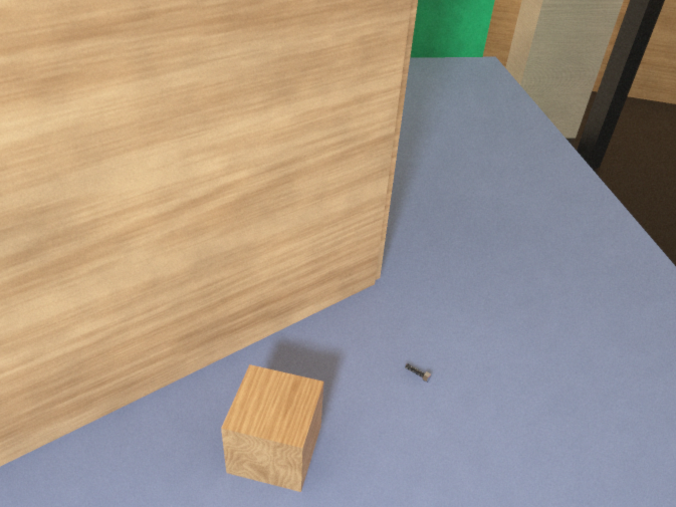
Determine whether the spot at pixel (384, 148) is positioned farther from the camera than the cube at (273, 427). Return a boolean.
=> True
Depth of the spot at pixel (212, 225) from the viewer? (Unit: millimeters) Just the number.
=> 362
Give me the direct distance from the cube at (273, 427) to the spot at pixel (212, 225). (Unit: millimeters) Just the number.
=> 122
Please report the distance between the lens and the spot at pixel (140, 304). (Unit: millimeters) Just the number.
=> 362
